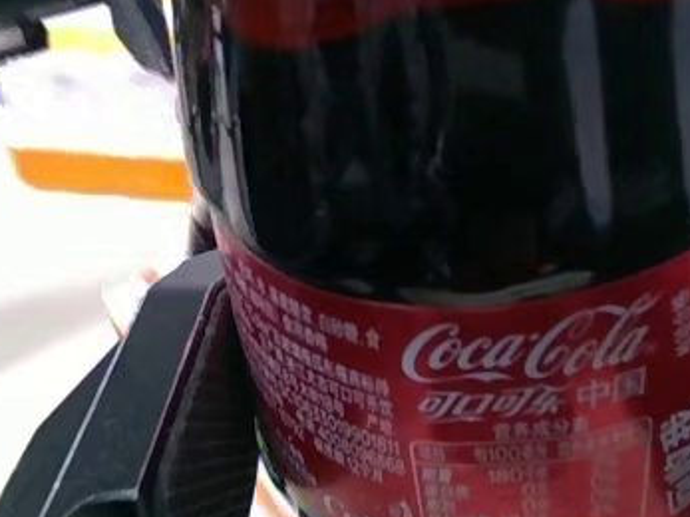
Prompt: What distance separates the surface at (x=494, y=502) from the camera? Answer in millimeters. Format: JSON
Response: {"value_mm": 62}

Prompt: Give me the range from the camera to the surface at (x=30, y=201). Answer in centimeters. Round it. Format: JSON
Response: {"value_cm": 54}

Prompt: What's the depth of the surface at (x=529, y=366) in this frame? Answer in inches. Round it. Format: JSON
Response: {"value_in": 2}

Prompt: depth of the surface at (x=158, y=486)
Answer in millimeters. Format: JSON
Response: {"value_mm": 60}

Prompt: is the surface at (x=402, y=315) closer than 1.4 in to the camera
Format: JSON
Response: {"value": false}

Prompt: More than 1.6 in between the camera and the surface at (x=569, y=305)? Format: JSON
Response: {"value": true}

